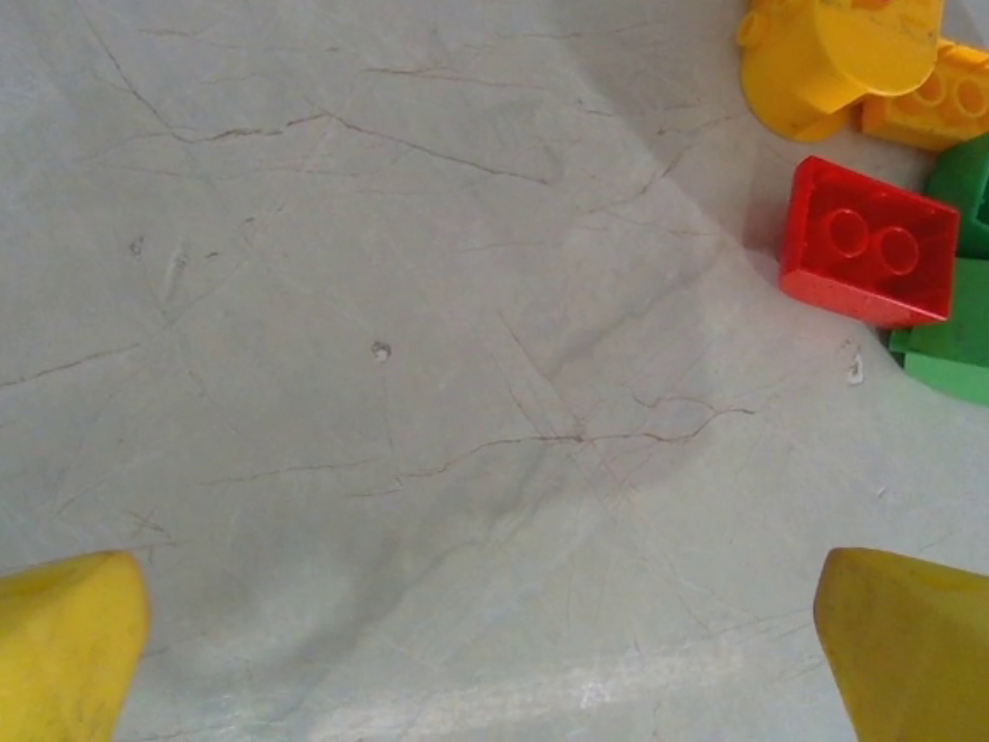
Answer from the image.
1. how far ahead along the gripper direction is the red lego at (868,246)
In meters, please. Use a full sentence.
Depth-wise, along the approach, the red lego at (868,246) lies in front of the fingers by 0.099 m.
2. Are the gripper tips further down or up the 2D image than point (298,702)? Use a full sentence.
In the 2D image, the gripper tips appear further up.
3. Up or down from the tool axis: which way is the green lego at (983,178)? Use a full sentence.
In the end effector's frame, the vertical direction toward the green lego at (983,178) is up.
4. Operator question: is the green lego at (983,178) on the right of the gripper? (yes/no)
Yes.
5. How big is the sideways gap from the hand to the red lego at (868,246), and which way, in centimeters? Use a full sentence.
To be in line with the red lego at (868,246), the fingertips should slide 10.3 cm right.
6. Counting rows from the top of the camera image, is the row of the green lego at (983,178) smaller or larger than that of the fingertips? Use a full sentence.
The row number is smaller for the green lego at (983,178).
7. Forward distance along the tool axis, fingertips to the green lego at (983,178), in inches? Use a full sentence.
Along where the gripper points, the separation between its tips and the green lego at (983,178) is 4.6 in.
